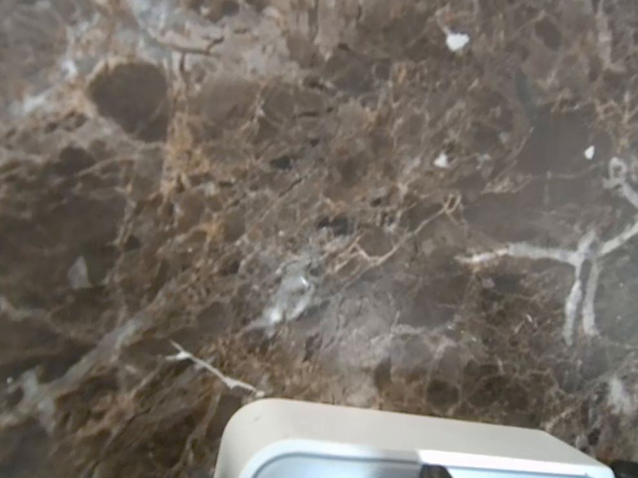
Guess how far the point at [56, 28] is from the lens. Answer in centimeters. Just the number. 9.0
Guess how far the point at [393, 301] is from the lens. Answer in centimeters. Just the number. 11.8
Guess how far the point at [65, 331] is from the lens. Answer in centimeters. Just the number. 9.2
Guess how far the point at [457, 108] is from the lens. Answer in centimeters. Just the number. 12.3
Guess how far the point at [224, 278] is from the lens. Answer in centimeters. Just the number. 10.3
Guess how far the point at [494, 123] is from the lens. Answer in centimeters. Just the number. 12.7
